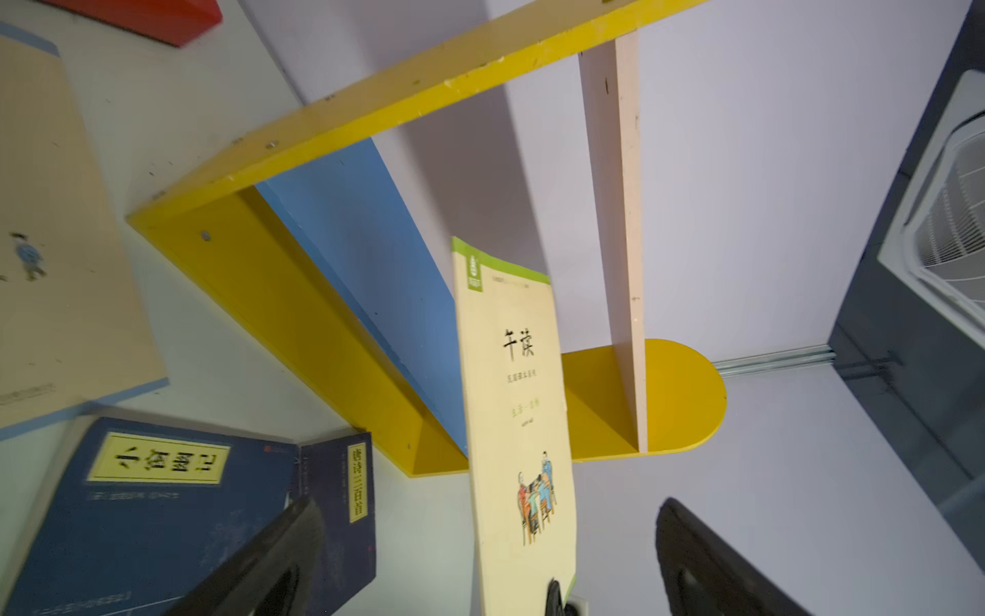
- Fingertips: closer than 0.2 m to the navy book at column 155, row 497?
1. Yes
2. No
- 2
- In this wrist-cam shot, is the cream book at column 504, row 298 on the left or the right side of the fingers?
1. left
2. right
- 2
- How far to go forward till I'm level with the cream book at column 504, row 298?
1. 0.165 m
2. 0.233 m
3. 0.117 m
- 1
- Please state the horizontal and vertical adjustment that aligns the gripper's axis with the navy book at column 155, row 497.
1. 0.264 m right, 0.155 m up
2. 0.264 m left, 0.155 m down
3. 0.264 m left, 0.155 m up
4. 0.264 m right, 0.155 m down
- 2
